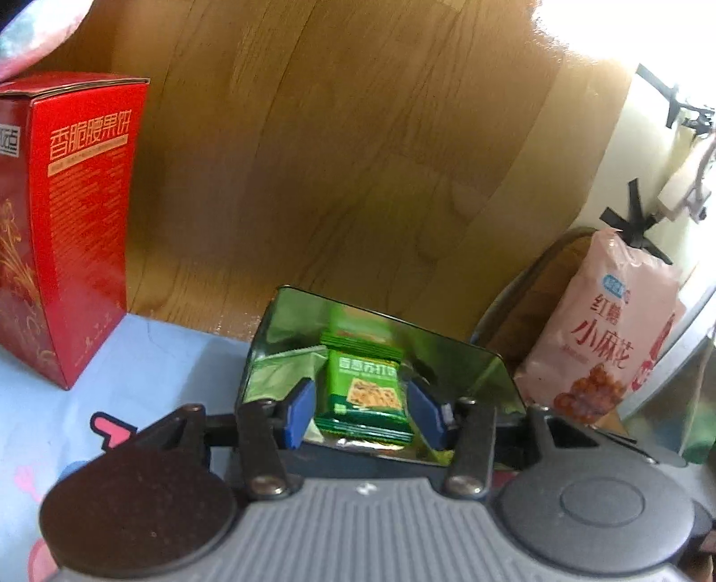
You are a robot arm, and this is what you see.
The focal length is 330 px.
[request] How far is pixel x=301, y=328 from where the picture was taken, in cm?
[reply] In camera coordinates, pixel x=301, y=328 has a depth of 26.3 cm.
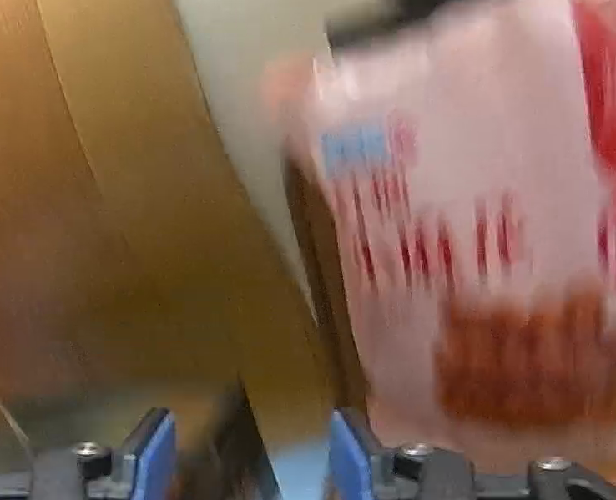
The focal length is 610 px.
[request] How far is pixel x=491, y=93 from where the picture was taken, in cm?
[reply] In camera coordinates, pixel x=491, y=93 has a depth of 28.3 cm.
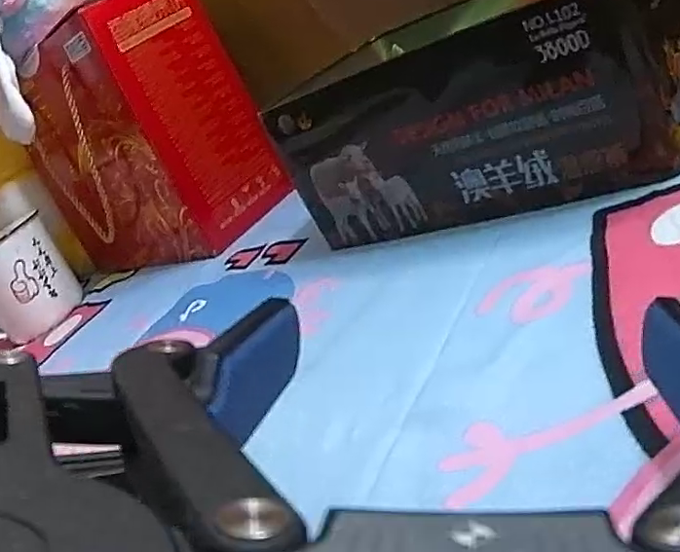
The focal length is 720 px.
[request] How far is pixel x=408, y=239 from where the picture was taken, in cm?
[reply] In camera coordinates, pixel x=408, y=239 has a depth of 35.2 cm.
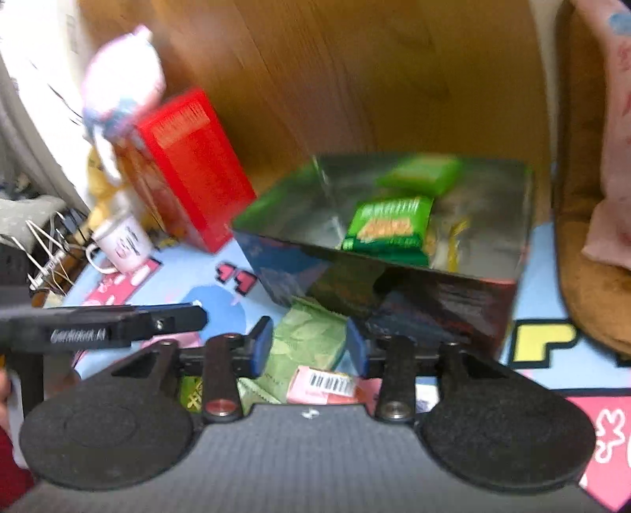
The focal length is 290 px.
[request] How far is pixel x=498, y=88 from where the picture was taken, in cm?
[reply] In camera coordinates, pixel x=498, y=88 has a depth of 18.2 cm.
